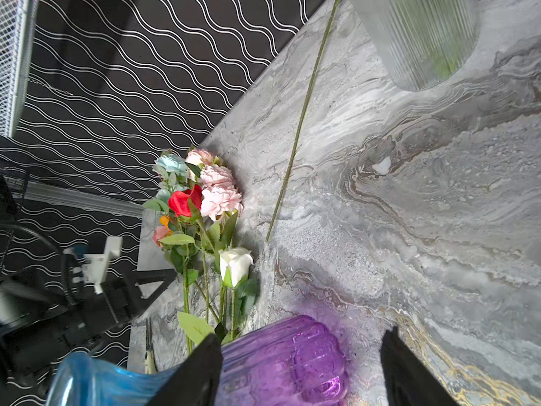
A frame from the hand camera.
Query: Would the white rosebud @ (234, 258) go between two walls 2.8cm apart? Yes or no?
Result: No
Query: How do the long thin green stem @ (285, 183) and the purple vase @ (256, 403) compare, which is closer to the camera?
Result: The purple vase
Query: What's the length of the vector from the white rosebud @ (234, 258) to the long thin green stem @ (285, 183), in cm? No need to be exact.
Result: Approx. 13cm
